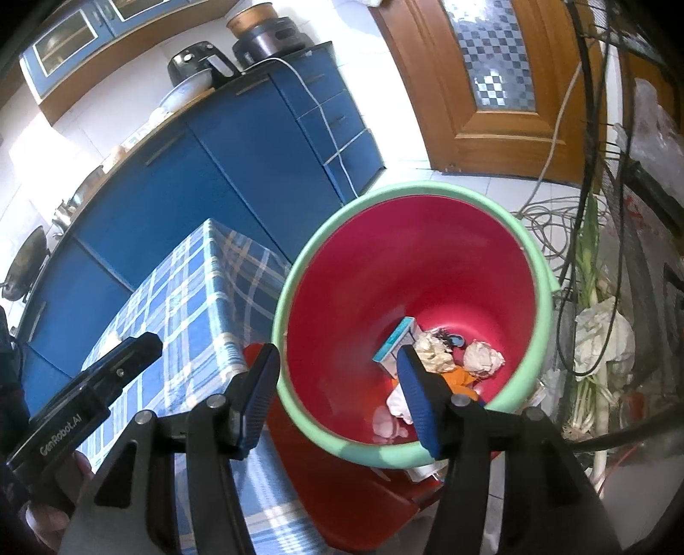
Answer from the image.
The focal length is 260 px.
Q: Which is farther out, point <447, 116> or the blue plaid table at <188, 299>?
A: Point <447, 116> is the farther one.
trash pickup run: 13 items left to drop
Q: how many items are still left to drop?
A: There are 13 items left to drop.
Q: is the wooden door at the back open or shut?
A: The wooden door looks shut.
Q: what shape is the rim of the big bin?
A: The rim is round.
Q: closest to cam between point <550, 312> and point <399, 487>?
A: Point <550, 312> is nearer.
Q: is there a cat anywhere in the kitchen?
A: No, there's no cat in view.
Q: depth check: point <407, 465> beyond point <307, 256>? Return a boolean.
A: false
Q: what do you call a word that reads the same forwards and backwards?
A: a palindrome
